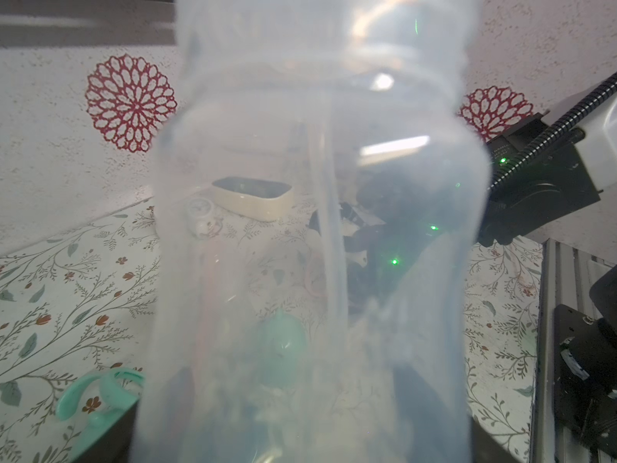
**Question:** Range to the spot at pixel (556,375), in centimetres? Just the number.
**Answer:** 34.7

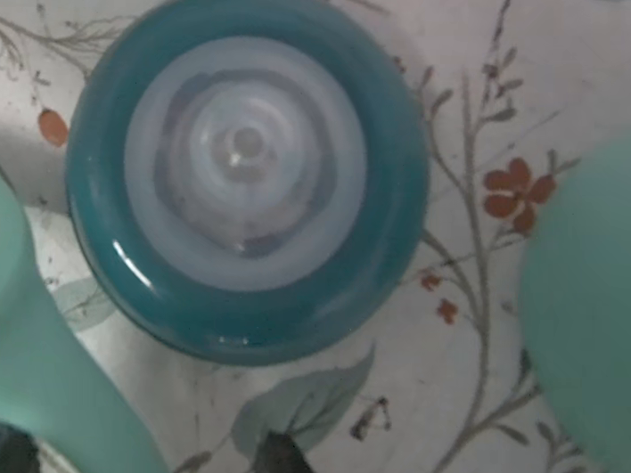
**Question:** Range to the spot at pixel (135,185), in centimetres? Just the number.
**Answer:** 9.6

